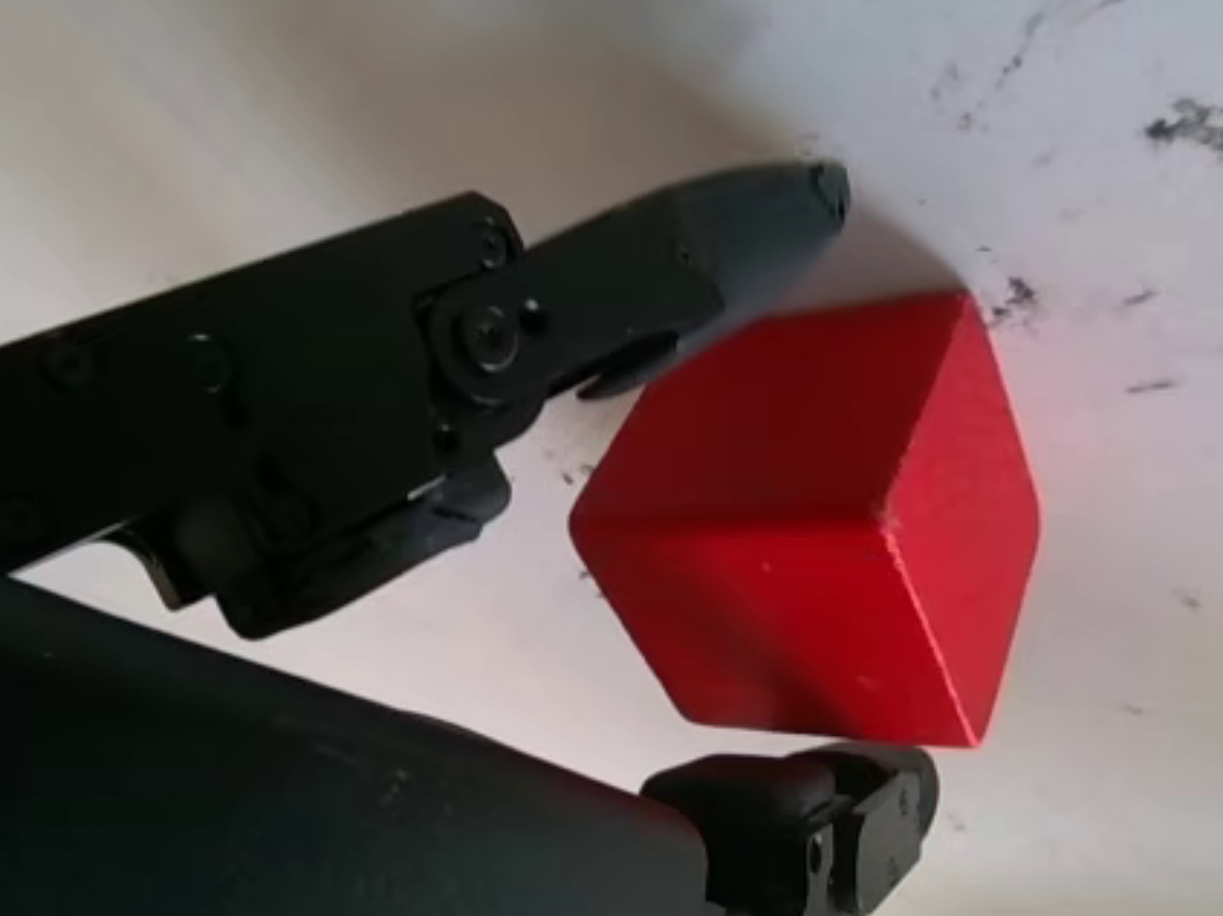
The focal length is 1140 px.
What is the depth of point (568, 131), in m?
0.172
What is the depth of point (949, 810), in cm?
24.9
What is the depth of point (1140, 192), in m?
0.142
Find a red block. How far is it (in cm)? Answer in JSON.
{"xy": [819, 521], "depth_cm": 13.8}
